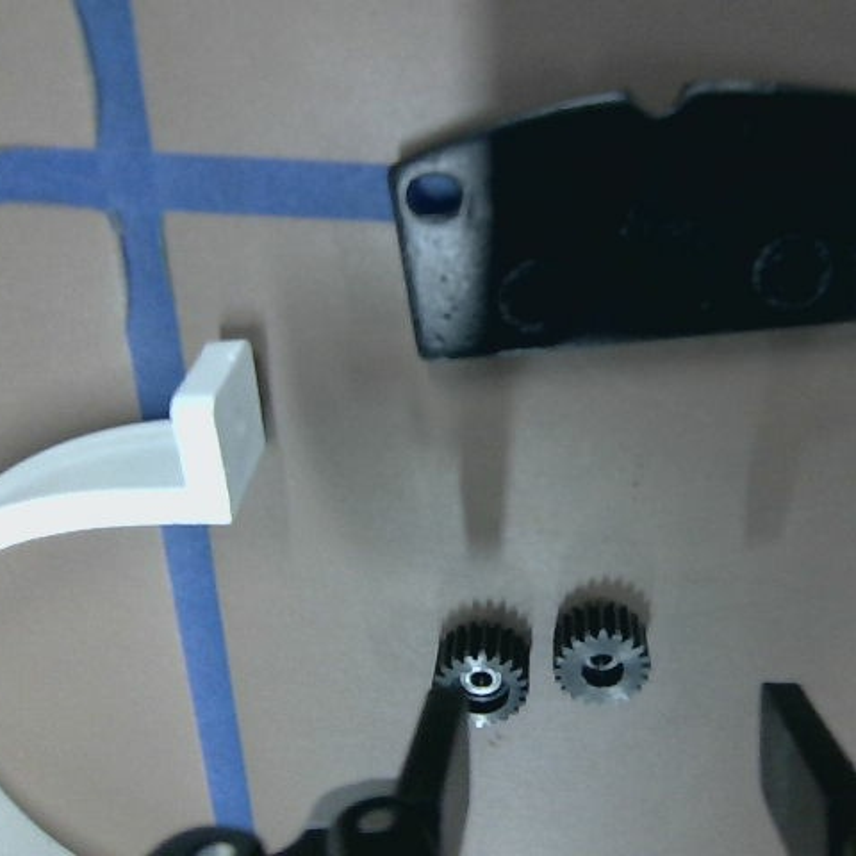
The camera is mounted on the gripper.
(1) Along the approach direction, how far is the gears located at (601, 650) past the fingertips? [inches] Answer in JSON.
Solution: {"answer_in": 0.9}
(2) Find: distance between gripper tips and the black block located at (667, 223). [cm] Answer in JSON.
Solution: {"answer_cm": 9.5}
